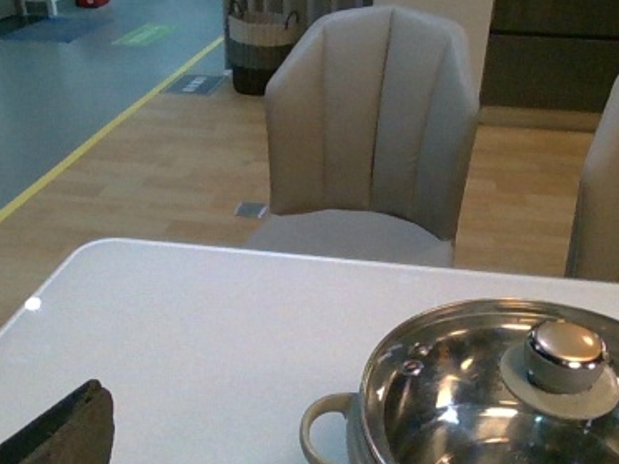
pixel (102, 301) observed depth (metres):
0.75
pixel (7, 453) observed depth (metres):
0.08
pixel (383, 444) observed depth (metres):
0.37
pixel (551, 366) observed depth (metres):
0.36
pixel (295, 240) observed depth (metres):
1.50
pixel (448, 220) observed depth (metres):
1.46
